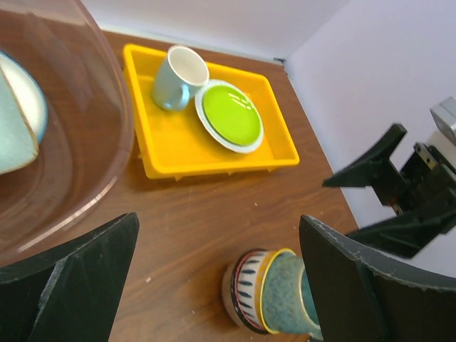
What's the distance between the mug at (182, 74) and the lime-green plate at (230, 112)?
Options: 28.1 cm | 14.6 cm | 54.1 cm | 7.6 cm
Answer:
14.6 cm
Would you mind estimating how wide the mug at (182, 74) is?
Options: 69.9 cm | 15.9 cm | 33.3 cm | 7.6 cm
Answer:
7.6 cm
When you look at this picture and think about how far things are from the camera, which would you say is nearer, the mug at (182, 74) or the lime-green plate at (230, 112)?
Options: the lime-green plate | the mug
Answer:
the mug
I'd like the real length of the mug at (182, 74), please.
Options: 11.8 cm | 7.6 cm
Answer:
11.8 cm
